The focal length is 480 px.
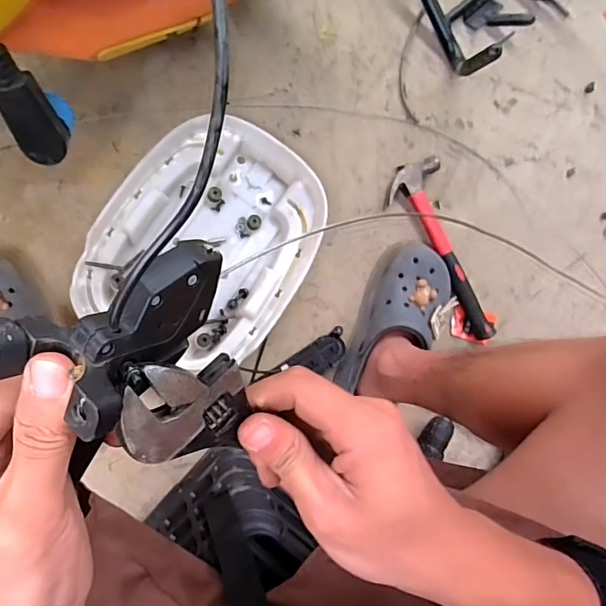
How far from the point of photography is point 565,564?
24.1 centimetres

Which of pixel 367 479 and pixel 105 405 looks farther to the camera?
pixel 367 479

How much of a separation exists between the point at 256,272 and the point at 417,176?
0.910 feet

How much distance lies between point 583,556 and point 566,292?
0.620m

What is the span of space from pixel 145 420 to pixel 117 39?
0.482 meters

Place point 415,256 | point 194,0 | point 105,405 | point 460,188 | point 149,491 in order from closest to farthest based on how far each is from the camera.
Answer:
point 105,405 < point 194,0 < point 149,491 < point 415,256 < point 460,188

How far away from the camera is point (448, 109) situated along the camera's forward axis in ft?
2.613

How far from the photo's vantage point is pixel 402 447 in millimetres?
212

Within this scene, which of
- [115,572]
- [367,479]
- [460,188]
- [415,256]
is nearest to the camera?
[367,479]

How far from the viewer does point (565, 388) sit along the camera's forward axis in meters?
0.368

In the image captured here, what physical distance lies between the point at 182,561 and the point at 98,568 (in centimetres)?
13.6

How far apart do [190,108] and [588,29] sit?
649mm

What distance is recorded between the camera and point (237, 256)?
679 millimetres

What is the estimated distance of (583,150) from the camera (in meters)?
0.841

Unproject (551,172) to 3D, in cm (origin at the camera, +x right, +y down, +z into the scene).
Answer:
(37.9, -19.9, 83.2)

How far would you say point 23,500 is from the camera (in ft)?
0.471

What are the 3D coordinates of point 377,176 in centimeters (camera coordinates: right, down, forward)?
(10.4, -18.4, 75.0)

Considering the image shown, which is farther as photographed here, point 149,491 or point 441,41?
point 441,41

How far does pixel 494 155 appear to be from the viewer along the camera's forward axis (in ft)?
2.651

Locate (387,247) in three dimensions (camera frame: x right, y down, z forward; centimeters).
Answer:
(11.8, -7.8, 74.0)

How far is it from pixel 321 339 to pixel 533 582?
1.526 ft

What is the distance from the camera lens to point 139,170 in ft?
2.090

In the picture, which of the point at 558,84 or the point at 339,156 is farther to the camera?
the point at 558,84
